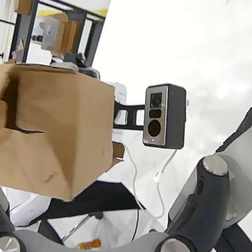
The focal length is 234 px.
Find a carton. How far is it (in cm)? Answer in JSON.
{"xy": [45, 132], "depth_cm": 14.8}
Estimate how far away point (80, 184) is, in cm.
15.8
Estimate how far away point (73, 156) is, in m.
0.147
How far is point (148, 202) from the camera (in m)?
0.526
